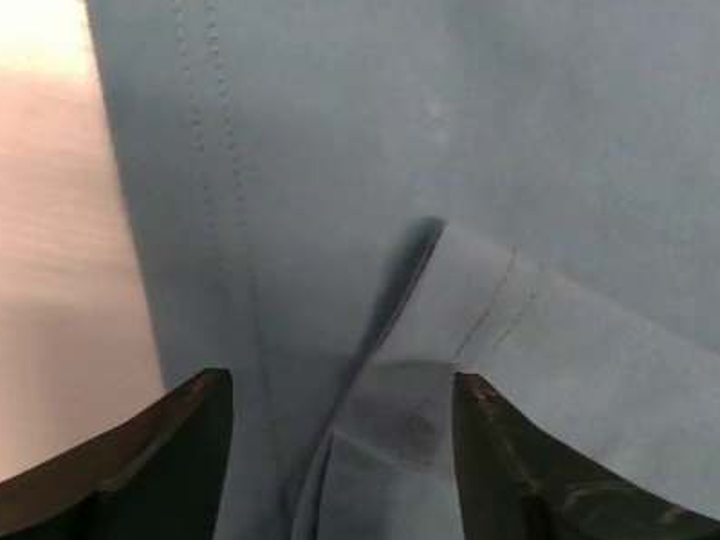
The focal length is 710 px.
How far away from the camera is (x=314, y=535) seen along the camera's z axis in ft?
0.568

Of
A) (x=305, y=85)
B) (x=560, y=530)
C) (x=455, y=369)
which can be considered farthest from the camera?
(x=455, y=369)

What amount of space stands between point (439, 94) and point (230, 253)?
0.057m

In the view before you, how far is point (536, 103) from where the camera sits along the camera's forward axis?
6.28 inches

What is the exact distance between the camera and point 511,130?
160 mm

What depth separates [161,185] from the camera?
149 mm

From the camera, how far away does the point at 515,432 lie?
104 mm

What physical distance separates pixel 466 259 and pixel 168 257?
0.219 ft

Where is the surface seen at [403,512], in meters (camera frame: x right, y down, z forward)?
(0.011, 0.061, 0.176)

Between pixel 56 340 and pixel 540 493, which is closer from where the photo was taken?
pixel 540 493

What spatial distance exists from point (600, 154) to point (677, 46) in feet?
0.096

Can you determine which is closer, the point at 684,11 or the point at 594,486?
the point at 594,486

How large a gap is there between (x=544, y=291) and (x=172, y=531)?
10.4 centimetres

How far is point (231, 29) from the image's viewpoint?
0.145 meters

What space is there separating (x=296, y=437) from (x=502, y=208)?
0.237ft

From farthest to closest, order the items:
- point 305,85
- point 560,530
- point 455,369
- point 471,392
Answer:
point 455,369 → point 305,85 → point 471,392 → point 560,530

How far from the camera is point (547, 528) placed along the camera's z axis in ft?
0.231

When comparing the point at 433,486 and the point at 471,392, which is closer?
the point at 471,392

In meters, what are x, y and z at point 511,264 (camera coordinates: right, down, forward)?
(0.036, -0.001, 0.167)

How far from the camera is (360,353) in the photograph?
165mm

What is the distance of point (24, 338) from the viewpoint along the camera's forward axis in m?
0.151

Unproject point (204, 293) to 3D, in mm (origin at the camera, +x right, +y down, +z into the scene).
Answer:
(-34, 5, 155)

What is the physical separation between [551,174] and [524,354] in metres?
0.044
